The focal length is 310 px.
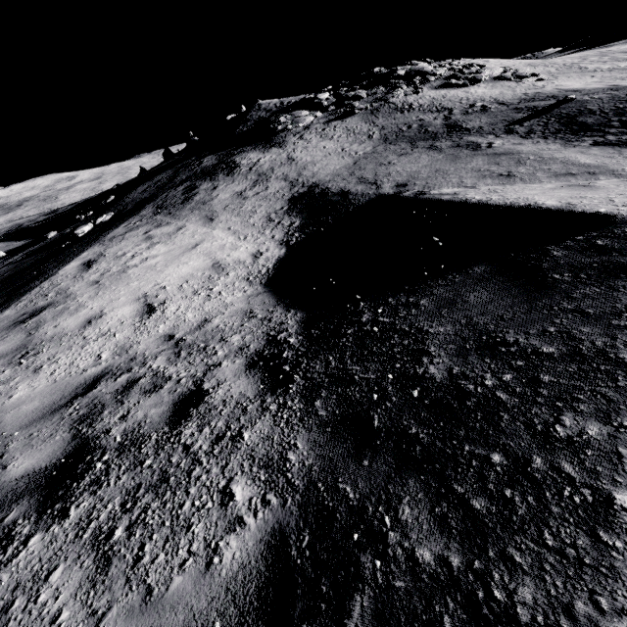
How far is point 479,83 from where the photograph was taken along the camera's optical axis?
20484 millimetres

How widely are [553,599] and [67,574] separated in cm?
273

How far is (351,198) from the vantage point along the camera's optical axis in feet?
33.9

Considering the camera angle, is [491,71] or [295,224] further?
[491,71]

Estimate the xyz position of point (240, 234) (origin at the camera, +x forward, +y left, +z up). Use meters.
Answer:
(9.93, 2.31, 2.50)

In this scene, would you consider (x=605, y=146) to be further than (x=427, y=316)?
Yes

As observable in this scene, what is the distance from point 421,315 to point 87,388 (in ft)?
14.9

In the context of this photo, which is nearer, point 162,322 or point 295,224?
point 162,322

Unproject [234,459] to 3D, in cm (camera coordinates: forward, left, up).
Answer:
(264, 66, -123)

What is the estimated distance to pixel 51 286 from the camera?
8.16m

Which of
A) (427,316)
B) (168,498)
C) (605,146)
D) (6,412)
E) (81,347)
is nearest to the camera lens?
(168,498)

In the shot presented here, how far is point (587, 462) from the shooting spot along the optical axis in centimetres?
170

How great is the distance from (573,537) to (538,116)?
54.3 feet

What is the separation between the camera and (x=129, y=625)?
1.71 meters

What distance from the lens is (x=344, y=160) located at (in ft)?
47.4

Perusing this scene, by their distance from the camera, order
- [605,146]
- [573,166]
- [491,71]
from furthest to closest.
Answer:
[491,71]
[605,146]
[573,166]

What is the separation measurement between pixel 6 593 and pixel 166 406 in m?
1.75

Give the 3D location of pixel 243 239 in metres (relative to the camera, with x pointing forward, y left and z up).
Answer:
(9.65, 2.16, 2.28)

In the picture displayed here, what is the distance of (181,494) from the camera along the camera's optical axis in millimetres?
2424

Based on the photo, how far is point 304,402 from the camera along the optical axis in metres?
3.15

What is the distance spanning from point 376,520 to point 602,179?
327 inches

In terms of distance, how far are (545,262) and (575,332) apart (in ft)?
4.89

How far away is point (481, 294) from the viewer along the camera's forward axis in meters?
3.61
